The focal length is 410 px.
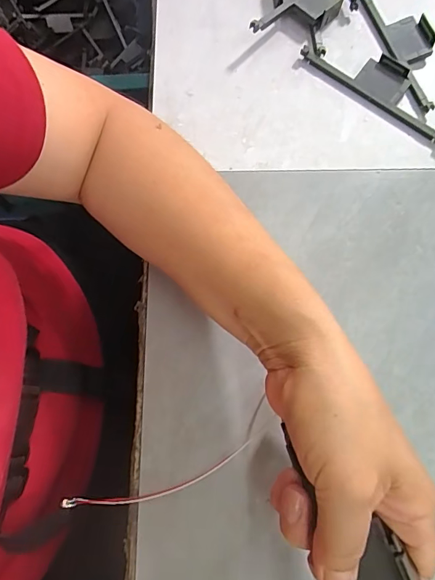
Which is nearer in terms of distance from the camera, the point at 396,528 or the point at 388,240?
the point at 396,528

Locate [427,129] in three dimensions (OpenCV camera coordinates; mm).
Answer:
(172, -131, 318)

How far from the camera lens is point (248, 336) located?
0.217m

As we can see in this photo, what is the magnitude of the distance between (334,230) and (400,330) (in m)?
0.085

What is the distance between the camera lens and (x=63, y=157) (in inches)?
9.10

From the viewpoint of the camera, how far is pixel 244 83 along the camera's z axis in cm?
33.3

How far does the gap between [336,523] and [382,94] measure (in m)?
0.312

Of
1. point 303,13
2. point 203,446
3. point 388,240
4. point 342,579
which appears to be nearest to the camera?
point 342,579

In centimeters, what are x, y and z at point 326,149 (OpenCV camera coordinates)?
(8.7, -11.2, 31.4)

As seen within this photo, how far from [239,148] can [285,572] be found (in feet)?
0.949

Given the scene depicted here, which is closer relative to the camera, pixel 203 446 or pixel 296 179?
pixel 203 446

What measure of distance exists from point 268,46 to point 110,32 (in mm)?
469

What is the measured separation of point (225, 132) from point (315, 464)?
25.2 centimetres

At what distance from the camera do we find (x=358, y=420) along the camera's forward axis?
0.549 ft

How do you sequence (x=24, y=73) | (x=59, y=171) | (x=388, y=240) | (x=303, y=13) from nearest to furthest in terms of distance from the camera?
(x=24, y=73) < (x=59, y=171) < (x=388, y=240) < (x=303, y=13)

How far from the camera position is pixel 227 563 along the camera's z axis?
258mm

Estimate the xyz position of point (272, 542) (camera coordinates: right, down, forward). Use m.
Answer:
(0.034, 0.153, 0.256)

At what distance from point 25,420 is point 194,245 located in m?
0.173

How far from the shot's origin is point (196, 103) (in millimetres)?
330

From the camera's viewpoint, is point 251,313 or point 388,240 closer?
point 251,313

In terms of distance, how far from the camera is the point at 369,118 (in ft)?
1.068

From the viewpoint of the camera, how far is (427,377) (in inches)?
10.81

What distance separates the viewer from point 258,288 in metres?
0.203
